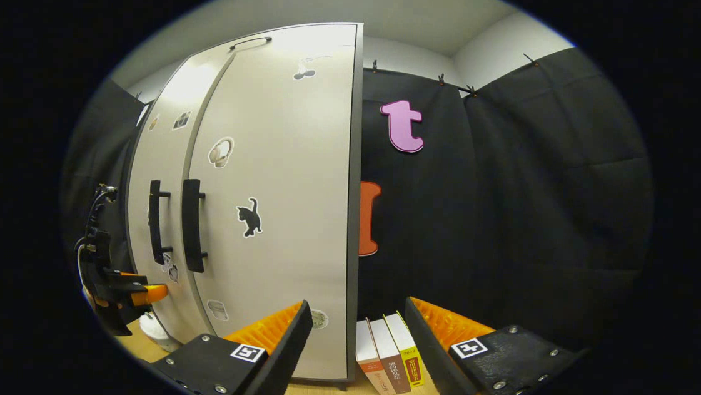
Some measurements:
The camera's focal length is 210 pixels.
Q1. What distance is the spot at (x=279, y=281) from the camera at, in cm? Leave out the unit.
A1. 24

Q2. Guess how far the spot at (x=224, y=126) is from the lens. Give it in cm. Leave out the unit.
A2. 25

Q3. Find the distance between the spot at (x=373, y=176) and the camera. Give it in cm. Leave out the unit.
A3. 75

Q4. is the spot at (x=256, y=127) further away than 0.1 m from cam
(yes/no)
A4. yes

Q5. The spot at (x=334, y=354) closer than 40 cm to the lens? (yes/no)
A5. yes

